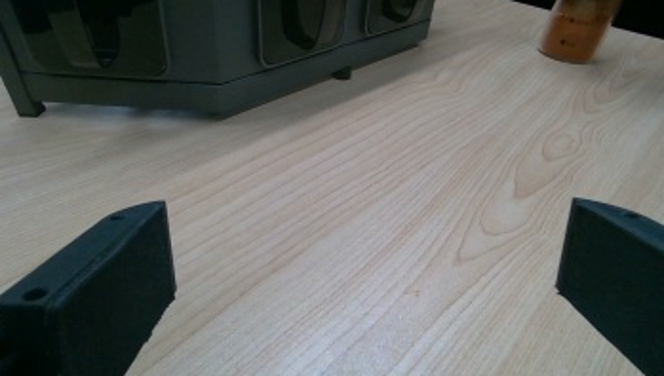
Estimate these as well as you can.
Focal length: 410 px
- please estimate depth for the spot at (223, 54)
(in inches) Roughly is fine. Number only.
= 10
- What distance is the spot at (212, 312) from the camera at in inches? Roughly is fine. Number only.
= 7
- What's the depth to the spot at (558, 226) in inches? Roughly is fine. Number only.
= 9
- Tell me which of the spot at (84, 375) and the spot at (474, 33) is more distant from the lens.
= spot at (474, 33)
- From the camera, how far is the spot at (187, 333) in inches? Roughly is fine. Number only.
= 6
